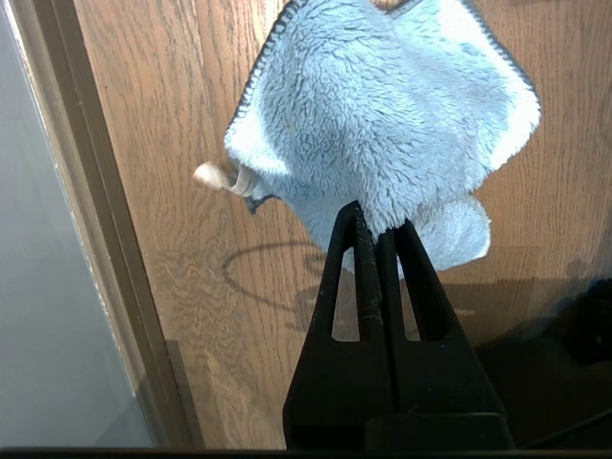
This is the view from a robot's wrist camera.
What is the distance between the camera and the small pale grey-blue microfibre cloth at (379, 120)?
(a) 19 cm
(b) 12 cm
Answer:
(b) 12 cm
Please report the distance between the lens and the spot at (588, 71).
(a) 40 cm
(b) 62 cm
Answer:
(a) 40 cm
Tell me how far into the scene the spot at (68, 394) sits, measured from the camera.
(a) 20 cm
(b) 10 cm
(c) 43 cm
Answer:
(c) 43 cm
For the spot at (545, 272) and the spot at (584, 422), which is farther from the camera?
(a) the spot at (584, 422)
(b) the spot at (545, 272)
Answer:
(b) the spot at (545, 272)
How far off is the spot at (392, 83) from whoever took this picture?
(a) 13 cm
(b) 7 cm
Answer:
(a) 13 cm
how far away is the spot at (68, 394) from the spot at (392, 83)
(a) 46 cm
(b) 70 cm
Answer:
(a) 46 cm
From the camera, how far is the spot at (155, 325)?
(a) 104 cm
(b) 58 cm
Answer:
(b) 58 cm
